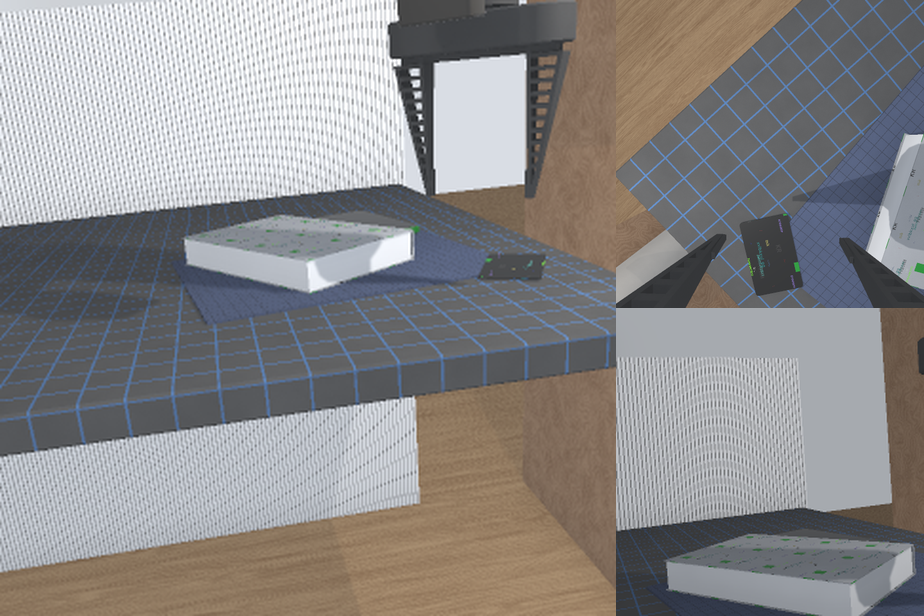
Input: What distance is the card at (771, 254) from the camera at? (Unit: cm) A rough figure will do. Tell me briefly.
Output: Roughly 21 cm.
Input: Please estimate how far the card at (771, 254) lies from the spot at pixel (755, 227). (Unit: cm) A rough figure will do. Tell me briefly.
Output: Around 4 cm, point to point.
Input: How much distance separates the camera from the spot at pixel (681, 15)? (Unit: cm) A rough figure will do. Tell me briefly.
Output: Around 87 cm.
Input: The spot at pixel (763, 22) or the spot at pixel (755, 227): which one is nearer the camera? Answer in a sentence.
Output: That's the spot at pixel (755, 227).
Input: Which sits further from the lens, the spot at pixel (768, 296) or the spot at pixel (639, 33)? Answer in a sentence.
Output: The spot at pixel (639, 33) is the more distant one.
Input: How far from the camera would you say the spot at pixel (786, 235) is? (Unit: cm) A rough figure will do. Answer in a sentence.
Output: The depth is 21 cm.
Input: Depth estimate for the spot at pixel (858, 44), please. (Unit: cm) A rough figure will do. Answer in a sentence.
Output: I'd estimate 19 cm.
